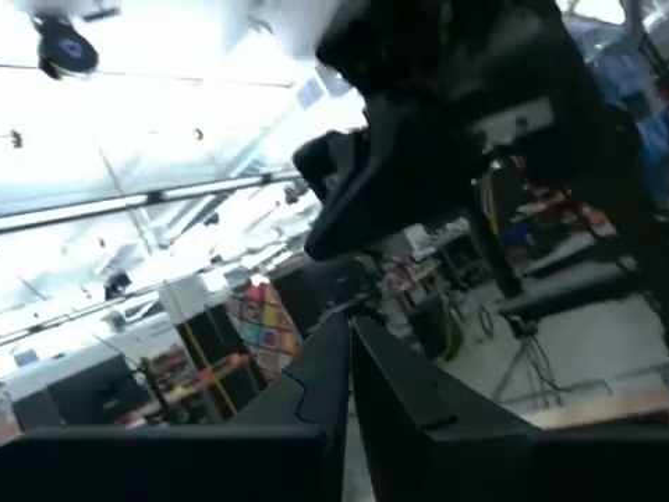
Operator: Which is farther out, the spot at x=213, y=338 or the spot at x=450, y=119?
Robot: The spot at x=213, y=338 is deeper.
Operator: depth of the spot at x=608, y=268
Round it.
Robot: About 1.0 m.
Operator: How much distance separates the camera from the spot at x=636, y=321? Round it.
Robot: Roughly 3.1 m.
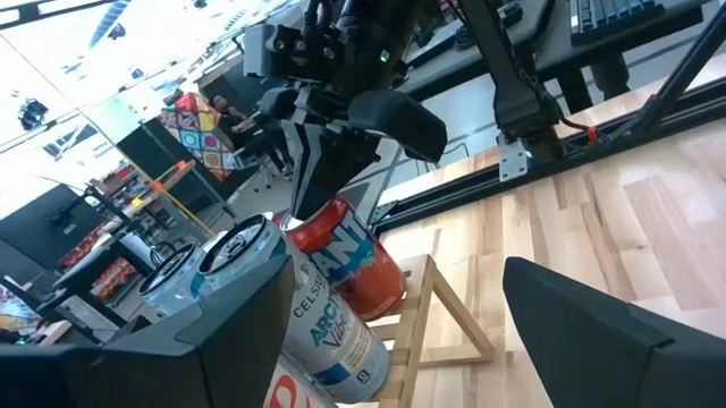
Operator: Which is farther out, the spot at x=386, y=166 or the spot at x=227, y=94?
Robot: The spot at x=227, y=94 is deeper.
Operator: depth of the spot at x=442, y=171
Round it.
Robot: About 0.8 m.
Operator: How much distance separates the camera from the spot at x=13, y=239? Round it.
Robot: Roughly 2.4 m.
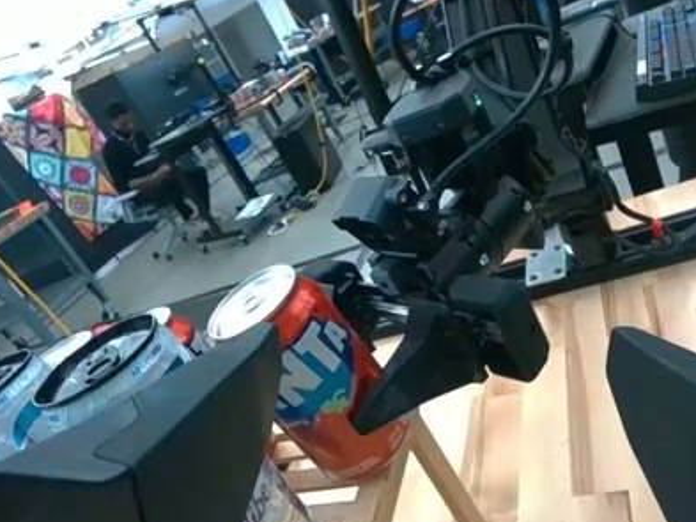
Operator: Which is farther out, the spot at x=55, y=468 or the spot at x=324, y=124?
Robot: The spot at x=324, y=124 is deeper.
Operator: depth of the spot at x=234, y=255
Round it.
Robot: About 4.2 m.
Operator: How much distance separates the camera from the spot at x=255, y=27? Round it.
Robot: Roughly 5.1 m.
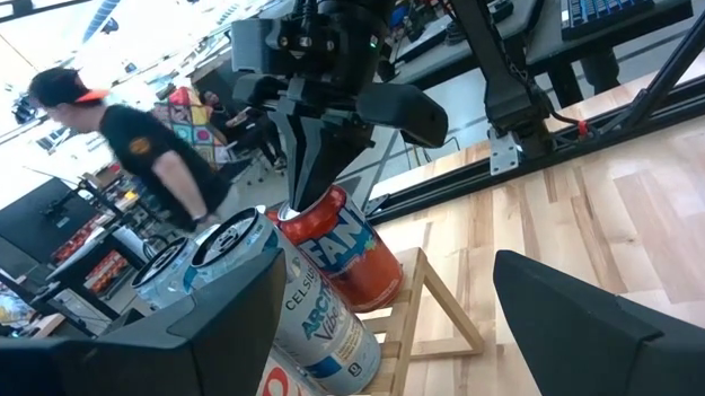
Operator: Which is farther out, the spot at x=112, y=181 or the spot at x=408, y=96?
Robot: The spot at x=112, y=181 is deeper.
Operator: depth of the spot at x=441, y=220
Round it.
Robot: About 0.7 m.
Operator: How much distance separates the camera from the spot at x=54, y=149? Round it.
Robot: Roughly 4.0 m.
